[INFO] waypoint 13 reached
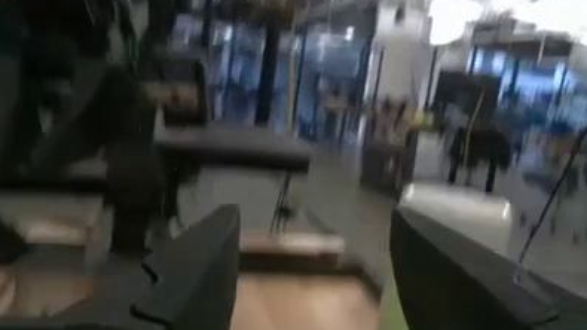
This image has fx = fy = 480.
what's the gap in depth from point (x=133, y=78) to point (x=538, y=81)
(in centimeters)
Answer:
430 centimeters
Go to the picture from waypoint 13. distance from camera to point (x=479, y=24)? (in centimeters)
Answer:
472 centimeters
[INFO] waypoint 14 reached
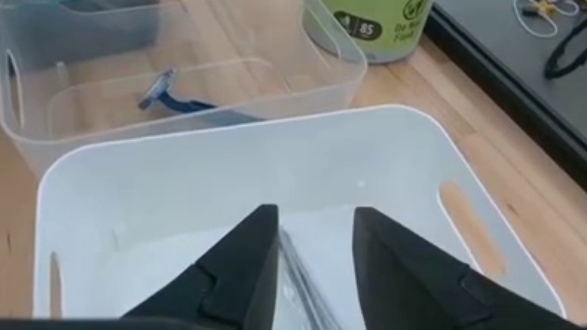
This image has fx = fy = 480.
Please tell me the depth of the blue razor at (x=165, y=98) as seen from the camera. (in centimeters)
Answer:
33 centimeters
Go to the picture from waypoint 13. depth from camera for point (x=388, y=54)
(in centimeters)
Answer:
505 centimeters
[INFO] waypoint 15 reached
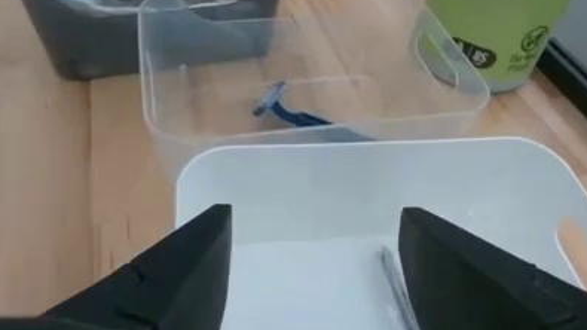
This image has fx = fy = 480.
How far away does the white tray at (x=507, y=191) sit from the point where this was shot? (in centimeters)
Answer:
27 centimeters
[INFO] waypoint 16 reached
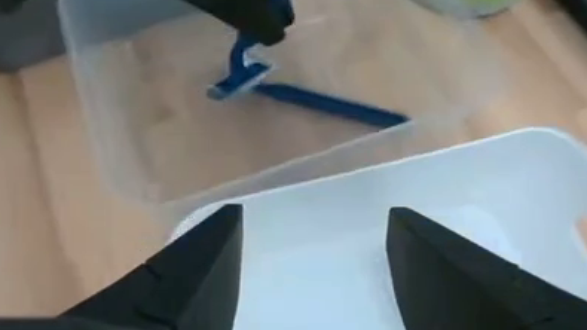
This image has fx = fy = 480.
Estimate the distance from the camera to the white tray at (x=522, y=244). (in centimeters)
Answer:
27 centimeters
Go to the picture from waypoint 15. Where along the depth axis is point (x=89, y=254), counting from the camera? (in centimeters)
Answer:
28 centimeters
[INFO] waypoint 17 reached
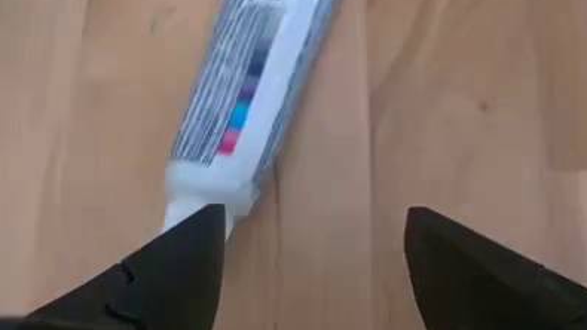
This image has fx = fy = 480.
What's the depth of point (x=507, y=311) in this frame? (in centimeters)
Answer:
7 centimeters
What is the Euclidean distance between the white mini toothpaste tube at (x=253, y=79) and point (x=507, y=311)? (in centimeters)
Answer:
9 centimeters
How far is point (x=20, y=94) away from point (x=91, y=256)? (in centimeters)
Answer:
6 centimeters
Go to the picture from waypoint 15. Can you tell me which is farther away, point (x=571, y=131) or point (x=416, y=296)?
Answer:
point (x=571, y=131)
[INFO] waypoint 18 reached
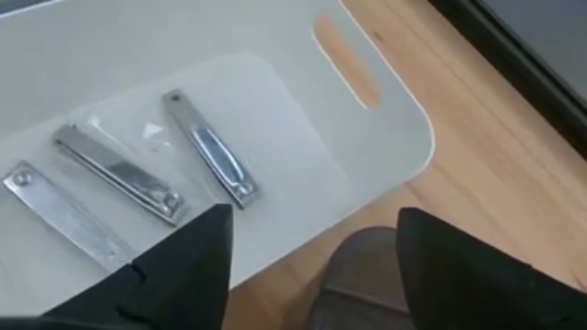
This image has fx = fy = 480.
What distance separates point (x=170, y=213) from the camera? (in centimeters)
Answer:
24 centimeters
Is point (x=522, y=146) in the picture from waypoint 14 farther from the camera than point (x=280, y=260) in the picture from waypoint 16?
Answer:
yes
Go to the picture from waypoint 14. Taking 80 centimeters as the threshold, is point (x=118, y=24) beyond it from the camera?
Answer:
no
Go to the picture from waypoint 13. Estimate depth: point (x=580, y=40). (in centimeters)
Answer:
445 centimeters
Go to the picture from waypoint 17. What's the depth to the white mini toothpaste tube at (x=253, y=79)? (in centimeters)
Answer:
13 centimeters
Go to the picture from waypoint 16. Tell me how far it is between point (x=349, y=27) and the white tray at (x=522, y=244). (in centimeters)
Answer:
18 centimeters
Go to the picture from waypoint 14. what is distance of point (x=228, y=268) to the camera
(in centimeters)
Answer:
7 centimeters
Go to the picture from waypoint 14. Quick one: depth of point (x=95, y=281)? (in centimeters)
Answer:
25 centimeters
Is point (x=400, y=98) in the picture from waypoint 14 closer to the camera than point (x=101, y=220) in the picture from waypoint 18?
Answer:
no
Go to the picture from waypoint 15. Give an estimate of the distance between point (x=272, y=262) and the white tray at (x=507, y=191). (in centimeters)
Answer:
14 centimeters
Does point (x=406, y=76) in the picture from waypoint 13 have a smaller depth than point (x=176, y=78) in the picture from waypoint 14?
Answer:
no
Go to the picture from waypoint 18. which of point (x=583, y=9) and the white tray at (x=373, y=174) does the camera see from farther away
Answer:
point (x=583, y=9)
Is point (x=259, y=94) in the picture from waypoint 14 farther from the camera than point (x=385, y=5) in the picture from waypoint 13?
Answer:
no
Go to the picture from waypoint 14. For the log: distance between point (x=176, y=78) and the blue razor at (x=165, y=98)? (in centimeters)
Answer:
4 centimeters
